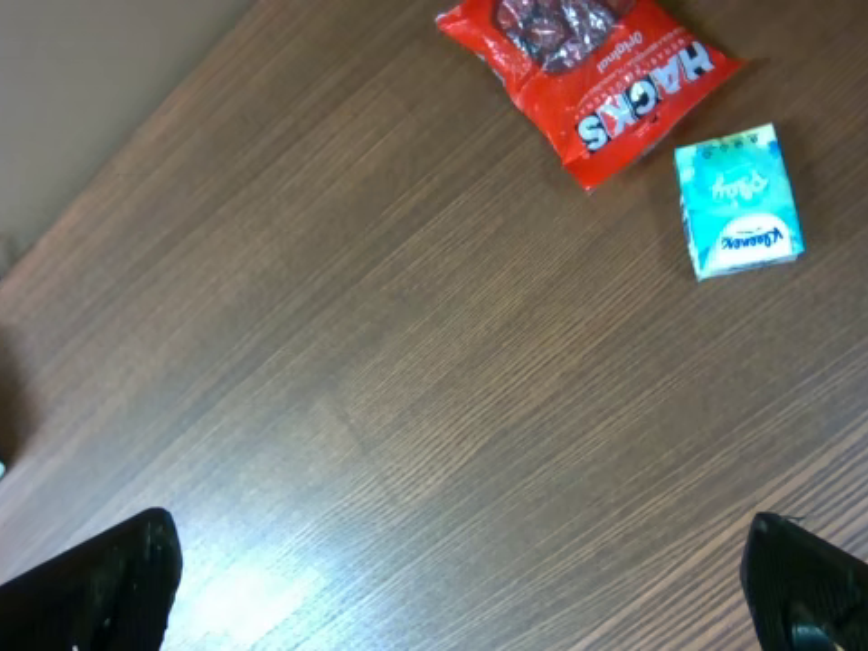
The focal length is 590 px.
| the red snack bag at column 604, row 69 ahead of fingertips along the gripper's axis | 12.1 inches |
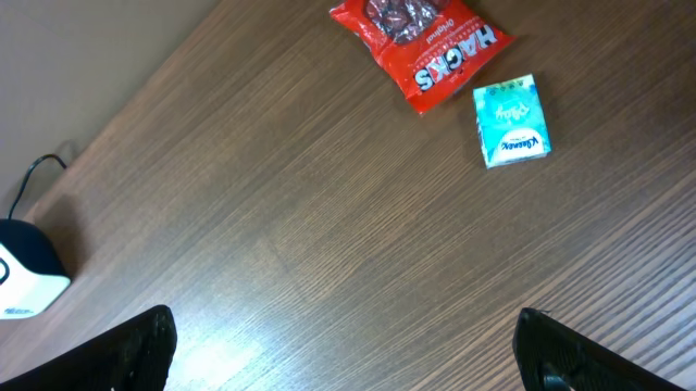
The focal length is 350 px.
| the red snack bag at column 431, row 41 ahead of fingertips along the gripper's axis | 12.1 inches |
